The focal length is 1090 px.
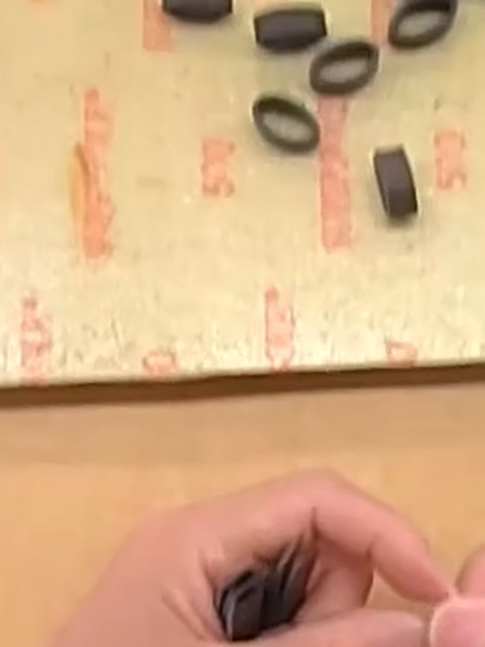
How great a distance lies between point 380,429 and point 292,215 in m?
0.072

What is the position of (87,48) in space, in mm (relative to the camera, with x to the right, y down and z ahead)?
(-48, -86, 346)

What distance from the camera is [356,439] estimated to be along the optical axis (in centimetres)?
33.8

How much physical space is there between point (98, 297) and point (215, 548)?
0.095 metres

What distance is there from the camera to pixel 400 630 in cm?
27.0

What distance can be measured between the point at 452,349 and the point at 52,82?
5.87 inches

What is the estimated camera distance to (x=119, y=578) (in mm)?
274

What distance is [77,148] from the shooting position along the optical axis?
0.342 m

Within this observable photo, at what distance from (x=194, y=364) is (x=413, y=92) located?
109 millimetres

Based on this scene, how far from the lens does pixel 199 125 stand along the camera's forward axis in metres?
0.340

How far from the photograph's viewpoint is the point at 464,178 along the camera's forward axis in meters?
0.332

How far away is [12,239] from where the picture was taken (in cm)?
33.8

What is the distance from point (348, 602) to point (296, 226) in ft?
0.374

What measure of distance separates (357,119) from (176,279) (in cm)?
7.5

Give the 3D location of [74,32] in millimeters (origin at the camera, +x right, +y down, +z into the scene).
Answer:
(-52, -91, 347)

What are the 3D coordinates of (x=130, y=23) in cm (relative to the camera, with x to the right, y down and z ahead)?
(-3.5, -9.4, 34.7)

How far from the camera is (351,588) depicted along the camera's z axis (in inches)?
11.26

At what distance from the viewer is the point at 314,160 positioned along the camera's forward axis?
0.335m
